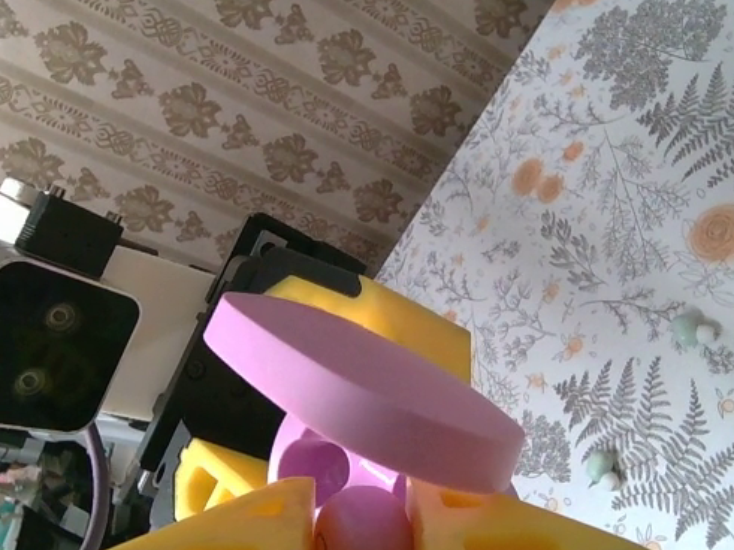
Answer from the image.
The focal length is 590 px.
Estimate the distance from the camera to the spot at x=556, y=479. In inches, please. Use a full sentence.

From the lens, the spot at x=556, y=479 is about 17.1 inches away.

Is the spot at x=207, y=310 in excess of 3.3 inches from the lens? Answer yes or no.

yes

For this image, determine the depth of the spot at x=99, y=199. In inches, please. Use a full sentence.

The z-distance from the camera to the spot at x=99, y=199 is 28.1 inches.

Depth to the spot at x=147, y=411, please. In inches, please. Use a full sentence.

Relative to the camera, the spot at x=147, y=411 sits at a depth of 7.2 inches.

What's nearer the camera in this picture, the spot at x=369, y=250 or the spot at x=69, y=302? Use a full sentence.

Of the spot at x=369, y=250 and the spot at x=69, y=302, the shallower in depth is the spot at x=69, y=302.

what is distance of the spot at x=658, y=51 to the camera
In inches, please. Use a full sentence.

In camera coordinates, the spot at x=658, y=51 has a depth of 19.5 inches.

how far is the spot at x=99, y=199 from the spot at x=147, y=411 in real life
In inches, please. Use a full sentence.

Taking depth into account, the spot at x=147, y=411 and the spot at x=99, y=199 are 23.9 inches apart.

